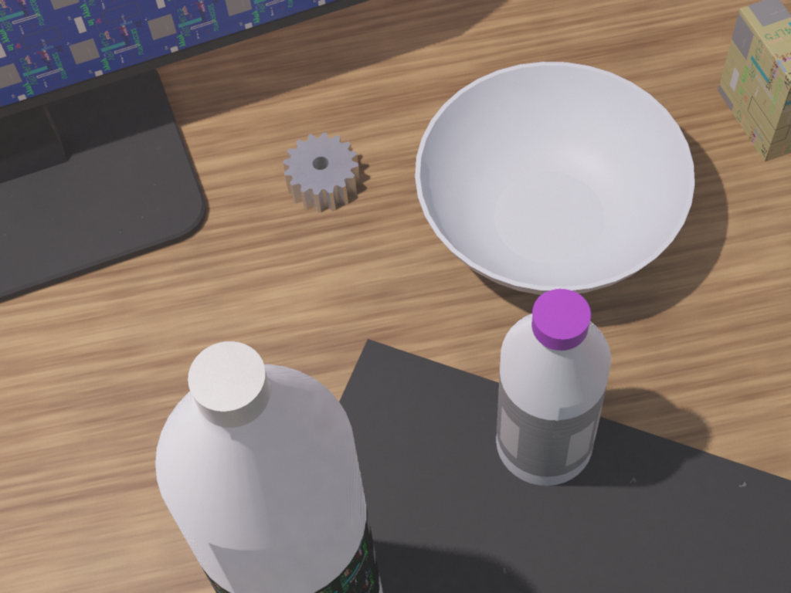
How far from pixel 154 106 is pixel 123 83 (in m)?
0.033

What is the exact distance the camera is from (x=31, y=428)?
842 mm

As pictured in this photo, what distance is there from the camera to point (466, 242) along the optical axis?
87.3 cm

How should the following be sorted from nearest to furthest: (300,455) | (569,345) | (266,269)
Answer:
(300,455)
(569,345)
(266,269)

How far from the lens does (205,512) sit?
0.546 meters

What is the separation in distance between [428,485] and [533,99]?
283 millimetres

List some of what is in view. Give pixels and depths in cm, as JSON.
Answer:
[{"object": "bowl", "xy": [555, 177], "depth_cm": 91.4}, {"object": "gear", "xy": [321, 172], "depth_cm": 90.2}]

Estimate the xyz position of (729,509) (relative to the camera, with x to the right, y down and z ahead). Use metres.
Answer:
(0.203, 0.129, 0.793)

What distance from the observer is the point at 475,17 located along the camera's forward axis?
0.994 metres

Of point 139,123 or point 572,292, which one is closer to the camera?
point 572,292

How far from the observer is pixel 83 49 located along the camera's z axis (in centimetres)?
83.3

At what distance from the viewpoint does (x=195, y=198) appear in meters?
0.912

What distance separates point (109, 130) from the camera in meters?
0.945

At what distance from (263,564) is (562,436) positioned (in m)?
0.232

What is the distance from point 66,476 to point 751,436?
432 millimetres

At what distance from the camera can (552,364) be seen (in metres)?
0.690

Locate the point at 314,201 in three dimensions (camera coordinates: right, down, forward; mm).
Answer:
(-57, -66, 910)

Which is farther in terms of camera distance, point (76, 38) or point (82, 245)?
point (82, 245)
